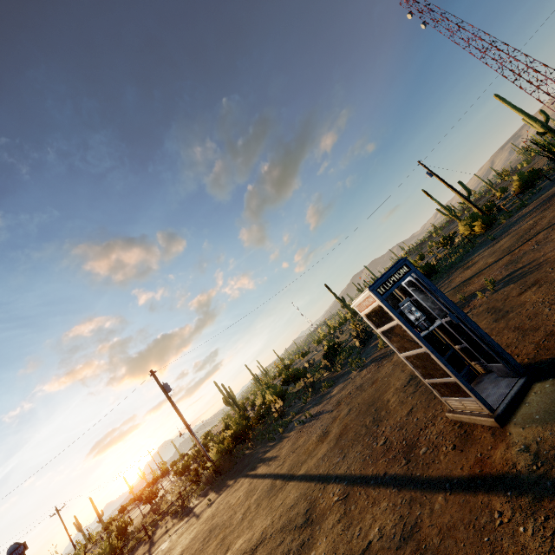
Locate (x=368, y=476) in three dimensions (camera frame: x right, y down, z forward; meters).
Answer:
(1.79, 3.92, 5.47)

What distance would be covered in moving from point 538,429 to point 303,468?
21.9 ft

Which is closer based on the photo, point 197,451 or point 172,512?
point 172,512

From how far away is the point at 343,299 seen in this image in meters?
66.6

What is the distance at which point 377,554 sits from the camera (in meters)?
3.77

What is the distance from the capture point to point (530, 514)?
2.79 metres

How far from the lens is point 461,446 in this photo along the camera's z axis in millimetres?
4332

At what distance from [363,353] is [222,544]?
12267 millimetres

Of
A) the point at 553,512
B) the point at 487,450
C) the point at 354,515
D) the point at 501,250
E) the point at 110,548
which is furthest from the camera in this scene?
the point at 110,548

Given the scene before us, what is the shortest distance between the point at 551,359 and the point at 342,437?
5.65 meters

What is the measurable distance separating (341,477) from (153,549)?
1366cm

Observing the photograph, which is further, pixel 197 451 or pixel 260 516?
pixel 197 451

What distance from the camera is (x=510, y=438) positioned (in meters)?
3.74

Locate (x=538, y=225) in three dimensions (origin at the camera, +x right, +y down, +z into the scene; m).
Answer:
(11.57, -2.28, 12.28)

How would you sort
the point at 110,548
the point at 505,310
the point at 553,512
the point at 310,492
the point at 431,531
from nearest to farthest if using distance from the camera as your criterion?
the point at 553,512 → the point at 431,531 → the point at 310,492 → the point at 505,310 → the point at 110,548

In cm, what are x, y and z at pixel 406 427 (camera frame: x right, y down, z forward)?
(279, 324, 602)

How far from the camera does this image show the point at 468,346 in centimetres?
488

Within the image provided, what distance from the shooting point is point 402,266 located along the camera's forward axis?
499cm

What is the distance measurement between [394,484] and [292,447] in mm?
7434

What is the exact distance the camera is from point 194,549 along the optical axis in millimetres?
9164

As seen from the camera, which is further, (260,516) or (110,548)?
(110,548)

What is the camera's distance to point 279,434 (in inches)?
595

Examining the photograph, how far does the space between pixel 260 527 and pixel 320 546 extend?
3017 mm
